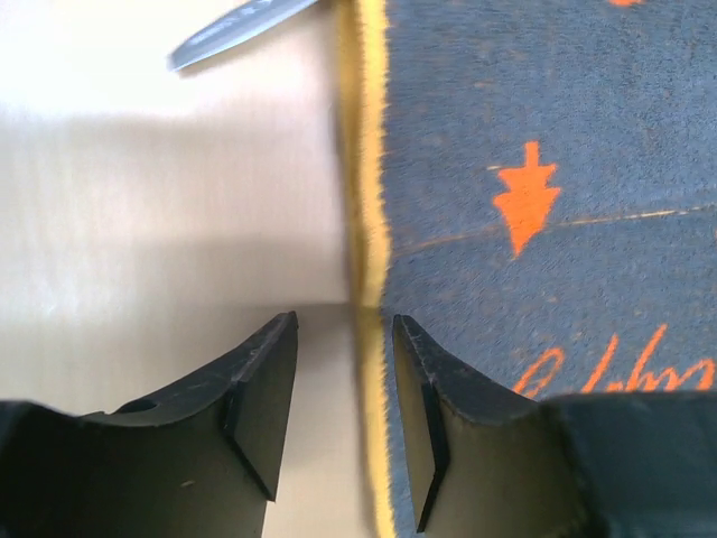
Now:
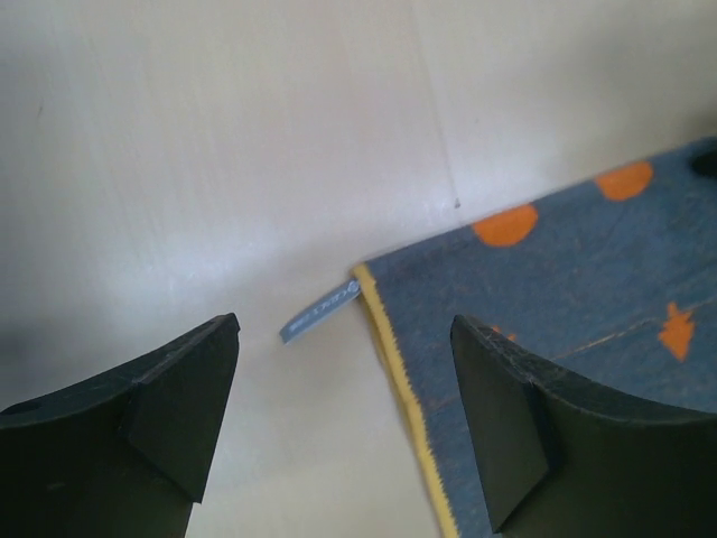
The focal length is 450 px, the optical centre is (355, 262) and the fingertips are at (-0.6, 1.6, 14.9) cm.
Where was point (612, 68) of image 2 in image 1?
out of view
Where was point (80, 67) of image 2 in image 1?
out of view
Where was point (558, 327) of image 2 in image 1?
[616, 175]
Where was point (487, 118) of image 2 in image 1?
out of view
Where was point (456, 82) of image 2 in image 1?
out of view
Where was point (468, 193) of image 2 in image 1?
out of view
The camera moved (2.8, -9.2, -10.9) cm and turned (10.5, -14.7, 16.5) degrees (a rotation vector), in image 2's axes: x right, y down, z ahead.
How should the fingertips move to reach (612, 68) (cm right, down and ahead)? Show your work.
In image 1: out of view, so can't triangulate
Estimated depth ≈ 28.1 cm
Right of the camera ≈ 16.3 cm
Down from the camera ≈ -12.1 cm
From the fingertips = (right, down, depth) − fingertips = (16.3, -12.1, 28.1) − (-0.6, 1.6, 14.9) = (16.9, -13.7, 13.2) cm
Is that point where the fingertips would close? no
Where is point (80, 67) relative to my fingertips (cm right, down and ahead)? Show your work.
In image 1: out of view, so can't triangulate
Estimated depth ≈ 25.2 cm
Right of the camera ≈ -15.3 cm
Down from the camera ≈ -10.8 cm
From the fingertips = (right, down, depth) − fingertips = (-15.3, -10.8, 25.2) − (-0.6, 1.6, 14.9) = (-14.7, -12.4, 10.3) cm
Is that point where the fingertips would close? no
